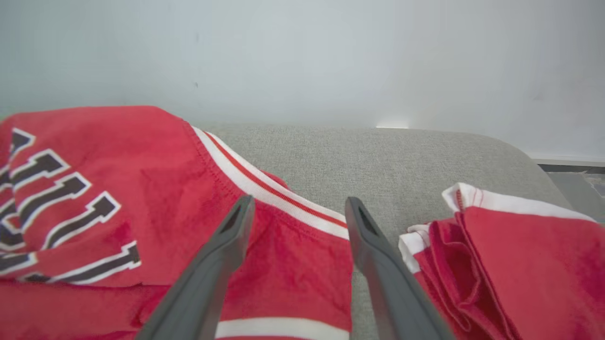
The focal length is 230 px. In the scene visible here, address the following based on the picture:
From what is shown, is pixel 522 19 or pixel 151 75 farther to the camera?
pixel 151 75

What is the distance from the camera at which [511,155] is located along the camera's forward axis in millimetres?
234

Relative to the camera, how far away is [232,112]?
0.52 meters

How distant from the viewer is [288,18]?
1.221ft

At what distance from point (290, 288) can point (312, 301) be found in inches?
0.59

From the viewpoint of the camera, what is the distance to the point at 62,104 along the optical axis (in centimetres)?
50.0

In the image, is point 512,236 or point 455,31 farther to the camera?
point 455,31

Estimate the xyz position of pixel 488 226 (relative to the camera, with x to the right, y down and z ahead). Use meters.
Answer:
(0.104, 0.021, 0.128)

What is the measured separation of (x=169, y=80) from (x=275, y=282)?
483 millimetres

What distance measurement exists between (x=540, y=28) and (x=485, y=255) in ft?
1.64

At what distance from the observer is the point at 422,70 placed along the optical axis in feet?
1.43

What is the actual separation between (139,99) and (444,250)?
602mm

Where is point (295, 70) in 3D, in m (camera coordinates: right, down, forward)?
(-0.014, -0.223, 0.440)

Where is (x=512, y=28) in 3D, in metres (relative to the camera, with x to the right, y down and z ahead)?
(0.352, -0.269, 0.371)

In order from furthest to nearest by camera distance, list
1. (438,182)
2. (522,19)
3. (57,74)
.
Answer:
(57,74)
(522,19)
(438,182)

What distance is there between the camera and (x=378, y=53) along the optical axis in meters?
0.41

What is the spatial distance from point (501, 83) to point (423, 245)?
50.5cm

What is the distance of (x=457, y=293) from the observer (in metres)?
0.12

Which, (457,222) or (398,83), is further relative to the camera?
(398,83)

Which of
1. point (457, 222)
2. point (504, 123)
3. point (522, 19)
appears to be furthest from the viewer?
point (504, 123)

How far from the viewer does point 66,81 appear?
0.46 m

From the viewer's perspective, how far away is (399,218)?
7.47 inches

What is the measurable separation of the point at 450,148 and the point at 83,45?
612 millimetres
